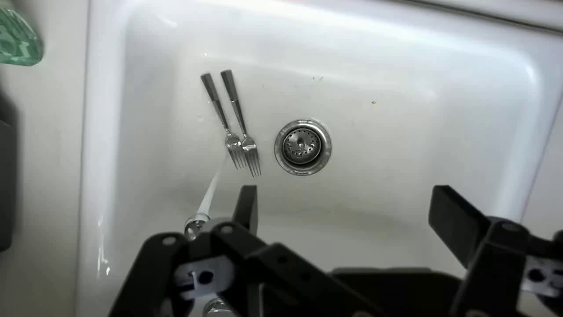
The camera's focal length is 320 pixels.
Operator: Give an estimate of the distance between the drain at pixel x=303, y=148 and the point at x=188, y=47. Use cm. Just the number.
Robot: 28.4
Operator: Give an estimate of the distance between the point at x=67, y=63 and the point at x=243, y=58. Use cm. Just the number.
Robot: 27.6
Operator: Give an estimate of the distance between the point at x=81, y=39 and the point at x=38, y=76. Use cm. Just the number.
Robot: 7.3
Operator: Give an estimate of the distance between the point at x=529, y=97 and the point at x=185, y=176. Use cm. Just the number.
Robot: 63.3
